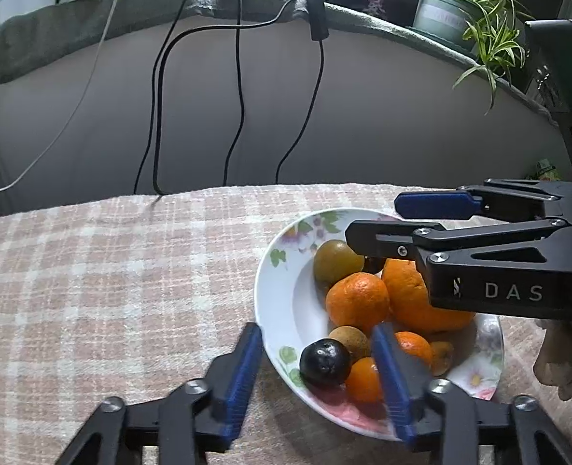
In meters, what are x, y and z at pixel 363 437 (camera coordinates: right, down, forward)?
(0.042, 0.116, 0.135)

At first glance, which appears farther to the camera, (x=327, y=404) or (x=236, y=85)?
(x=236, y=85)

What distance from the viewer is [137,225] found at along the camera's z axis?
8.99 inches

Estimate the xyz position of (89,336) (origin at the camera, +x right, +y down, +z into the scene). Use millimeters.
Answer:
(-128, 63, 151)

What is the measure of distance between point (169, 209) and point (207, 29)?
0.513 ft

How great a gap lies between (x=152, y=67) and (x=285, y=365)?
34.8cm

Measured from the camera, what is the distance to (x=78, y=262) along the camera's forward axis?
0.618ft

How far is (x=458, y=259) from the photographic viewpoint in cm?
8.8

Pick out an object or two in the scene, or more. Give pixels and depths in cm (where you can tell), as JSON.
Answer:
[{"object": "white floral plate", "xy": [270, 290], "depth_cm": 17.1}, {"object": "dark plum", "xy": [325, 361], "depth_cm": 13.0}, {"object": "potted spider plant", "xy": [464, 14]}]

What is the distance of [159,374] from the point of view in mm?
148

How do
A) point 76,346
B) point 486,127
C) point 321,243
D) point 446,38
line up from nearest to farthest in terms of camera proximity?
1. point 76,346
2. point 321,243
3. point 446,38
4. point 486,127

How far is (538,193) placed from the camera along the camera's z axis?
4.86 inches

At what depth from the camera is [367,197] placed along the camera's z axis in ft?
1.04

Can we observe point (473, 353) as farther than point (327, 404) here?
Yes

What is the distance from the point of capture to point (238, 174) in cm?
43.4

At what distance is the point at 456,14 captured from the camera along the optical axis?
13.76 inches

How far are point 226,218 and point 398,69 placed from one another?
33.6 centimetres

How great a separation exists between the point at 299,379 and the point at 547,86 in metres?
0.18
